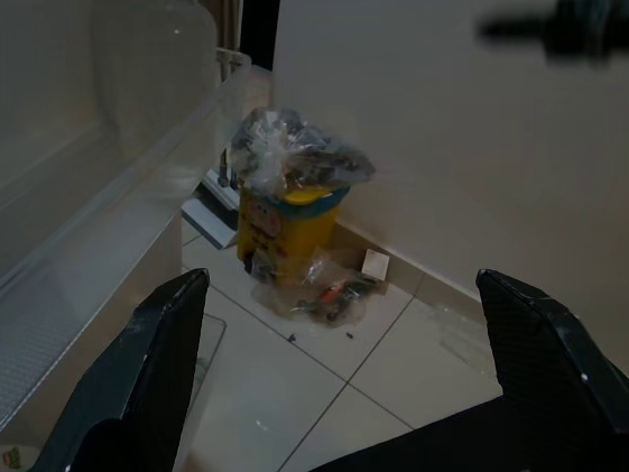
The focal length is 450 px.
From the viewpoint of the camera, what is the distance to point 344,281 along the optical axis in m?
1.187

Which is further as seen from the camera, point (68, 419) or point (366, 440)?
point (366, 440)

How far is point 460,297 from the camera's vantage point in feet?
3.832

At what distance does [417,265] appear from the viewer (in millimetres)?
1201

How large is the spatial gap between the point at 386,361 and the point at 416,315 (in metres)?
0.188

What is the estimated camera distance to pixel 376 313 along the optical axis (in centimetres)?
117.9

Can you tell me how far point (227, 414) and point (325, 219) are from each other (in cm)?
49.9

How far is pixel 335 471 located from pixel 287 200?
1.812ft

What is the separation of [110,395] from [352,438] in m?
0.933

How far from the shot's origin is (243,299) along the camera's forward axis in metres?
1.133

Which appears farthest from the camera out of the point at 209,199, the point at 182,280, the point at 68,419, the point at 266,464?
the point at 209,199

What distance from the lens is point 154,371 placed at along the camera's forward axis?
0.074 meters

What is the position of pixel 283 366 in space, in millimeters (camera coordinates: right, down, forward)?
(-70, 290, 1008)

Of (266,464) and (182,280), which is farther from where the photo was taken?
(266,464)

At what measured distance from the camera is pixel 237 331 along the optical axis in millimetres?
1055

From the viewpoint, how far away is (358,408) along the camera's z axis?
0.963m

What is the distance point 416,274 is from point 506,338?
1.141 metres

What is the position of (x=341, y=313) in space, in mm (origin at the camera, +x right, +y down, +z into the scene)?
(69, 196, 1150)

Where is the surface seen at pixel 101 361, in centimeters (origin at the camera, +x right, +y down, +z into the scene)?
(-3.6, 2.1, 7.6)

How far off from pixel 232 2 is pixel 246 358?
76.2 centimetres

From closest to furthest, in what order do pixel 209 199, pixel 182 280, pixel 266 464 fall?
pixel 182 280
pixel 266 464
pixel 209 199

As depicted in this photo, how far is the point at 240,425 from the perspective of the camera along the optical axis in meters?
0.894

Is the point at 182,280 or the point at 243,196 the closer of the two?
the point at 182,280
